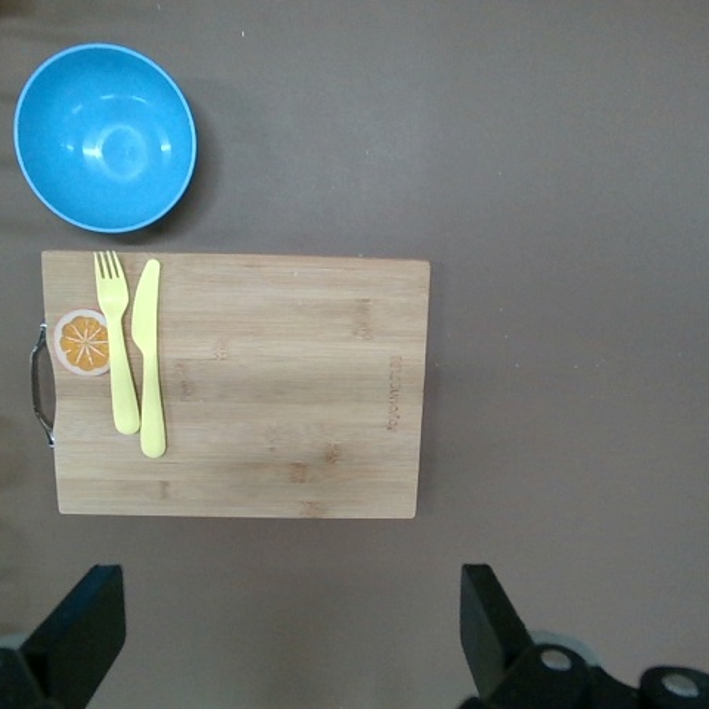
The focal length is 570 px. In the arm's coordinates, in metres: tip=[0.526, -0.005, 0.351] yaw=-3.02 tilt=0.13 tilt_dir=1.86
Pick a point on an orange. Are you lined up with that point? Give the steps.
Orange: pixel (80, 340)
Where the gripper would land: (308, 347)
Error right in the image ≈ -0.194 m
Error up in the image ≈ 0.013 m
Image right, in the arm's axes = (cos(yaw), sin(yaw)) = (cos(-3.02), sin(-3.02)) = (-0.993, -0.121)
Image up, in the arm's axes = (-sin(yaw), cos(yaw)) = (0.121, -0.993)
Move = error right × image right + error up × image up = -0.194 × (-0.993, -0.121) + 0.013 × (0.121, -0.993) = (0.194, 0.011) m
New position = tip + move = (0.526, -0.005) + (0.194, 0.011) = (0.720, 0.006) m
Distance to move = √(0.194² + 0.011²) = 0.194 m
Lined up (within 0.02 m)? 0.194 ≥ 0.02, so no
